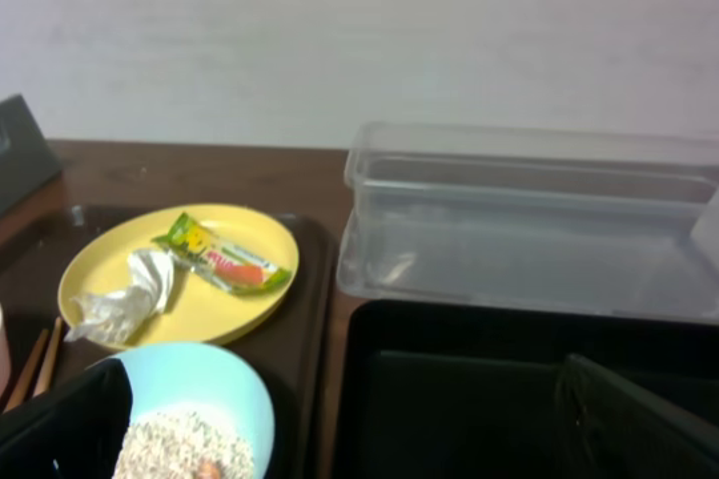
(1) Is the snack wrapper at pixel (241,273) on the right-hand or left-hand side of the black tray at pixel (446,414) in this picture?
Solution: Left
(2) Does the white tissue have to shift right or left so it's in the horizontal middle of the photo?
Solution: Right
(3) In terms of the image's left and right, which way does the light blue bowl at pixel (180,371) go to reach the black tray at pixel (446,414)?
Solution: Right
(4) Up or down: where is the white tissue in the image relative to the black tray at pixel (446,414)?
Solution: Up
